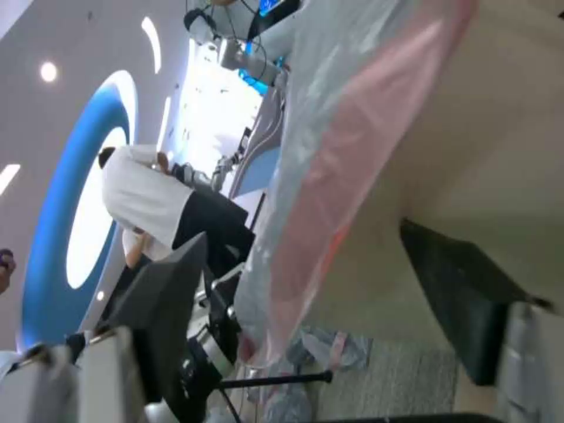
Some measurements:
<question>I need to know: is the surface at (270, 50) nearer the camera than the surface at (465, 398) is? (yes/no)</question>
<answer>No.</answer>
<question>Need the farther of the surface at (447, 366) and the surface at (300, 401) from the camera.</question>
<answer>That's the surface at (300, 401).</answer>
<question>I need to know if the surface at (248, 54) is closer than 200 centimeters to the camera. (yes/no)</question>
<answer>Yes.</answer>
<question>Can you tell how far the surface at (412, 360) is from the camera?</question>
<answer>The depth is 65.4 centimeters.</answer>
<question>So how far away from us is the surface at (320, 406) in this picture?</question>
<answer>It's about 97.1 centimeters away.</answer>
